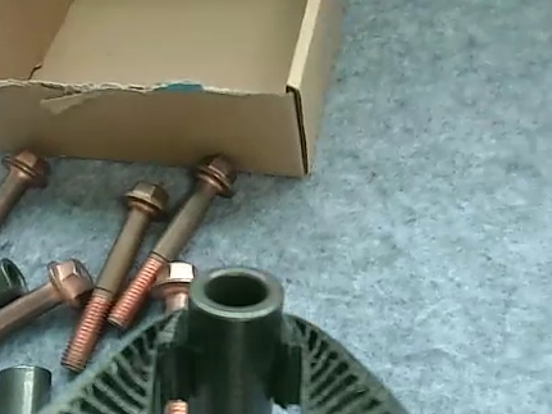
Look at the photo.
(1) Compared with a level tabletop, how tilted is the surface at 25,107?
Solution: approximately 86 degrees
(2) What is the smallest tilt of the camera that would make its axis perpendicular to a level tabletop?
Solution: approximately 33 degrees
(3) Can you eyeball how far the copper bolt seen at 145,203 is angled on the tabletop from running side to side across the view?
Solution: approximately 71 degrees
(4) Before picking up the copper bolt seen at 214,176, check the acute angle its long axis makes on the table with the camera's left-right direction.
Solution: approximately 54 degrees
